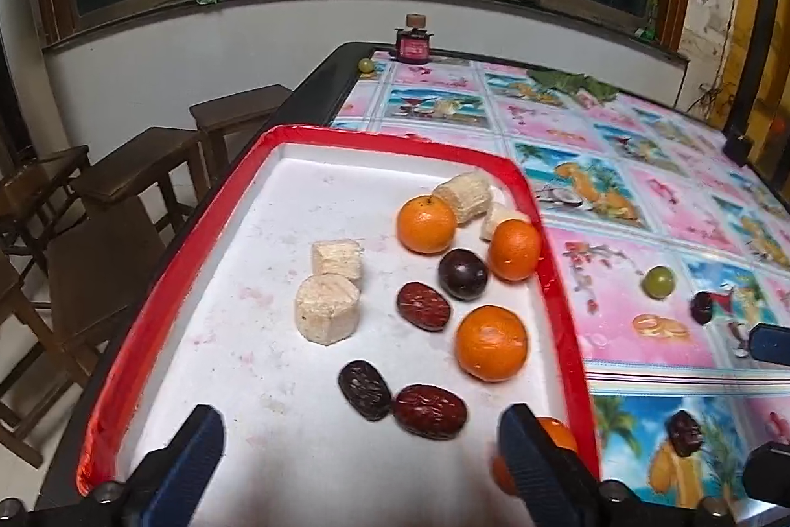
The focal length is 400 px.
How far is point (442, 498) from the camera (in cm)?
15.0
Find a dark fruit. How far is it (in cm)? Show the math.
Pixel: (360, 383)
Edge pixels: (346, 365), (386, 416)
Apparent size = sqrt((386 - 346)^2 + (416 - 365)^2) = 65 px
Actual size: about 2.8 cm
Distance = focal length * actual size / apparent size = 400 * 2.8 / 65 = 17.2 cm
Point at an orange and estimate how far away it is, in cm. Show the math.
Pixel: (490, 336)
Edge pixels: (491, 306), (491, 381)
Apparent size = 381 - 306 = 75 px
Actual size: about 3.5 cm
Distance = focal length * actual size / apparent size = 400 * 3.5 / 75 = 18.7 cm
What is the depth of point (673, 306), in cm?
23.1
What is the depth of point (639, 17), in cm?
99.5
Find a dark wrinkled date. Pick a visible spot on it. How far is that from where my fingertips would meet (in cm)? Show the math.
Where the fingertips would meet: pixel (359, 404), depth: about 13.1 cm
Dark wrinkled date: pixel (432, 412), depth: about 15.9 cm
Ahead = object depth - fingertip depth = 15.9 - 13.1 = 2.8 cm
Right of the fingertips: about 3.0 cm
Down from the fingertips: about 1.1 cm
Distance = sqrt(ahead^2 + right^2 + down^2) = sqrt(2.8^2 + 3.0^2 + 1.1^2) = 4.2 cm
